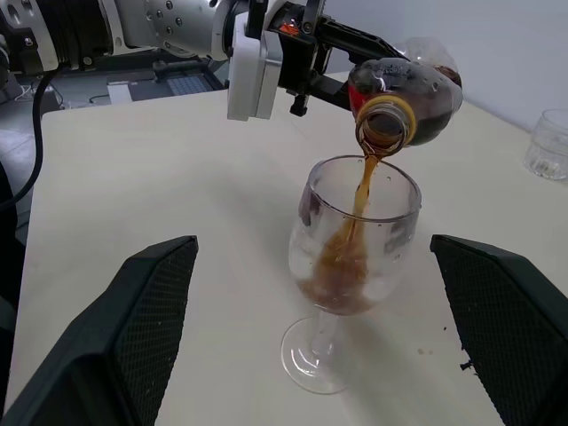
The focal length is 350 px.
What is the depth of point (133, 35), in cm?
25.8
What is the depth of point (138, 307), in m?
0.07
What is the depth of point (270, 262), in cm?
36.2
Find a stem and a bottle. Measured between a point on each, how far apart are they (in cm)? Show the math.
Stem: at (322, 343), depth ≈ 29.0 cm
Bottle: at (405, 101), depth ≈ 18.0 cm
Gap across the image ≈ 17.0 cm
Depth gap = 29.0 - 18.0 = 11.0 cm
Straight-line distance = sqrt(gap across the image^2 + depth gap^2) = sqrt(17.0^2 + 11.0^2) = 20.2 cm
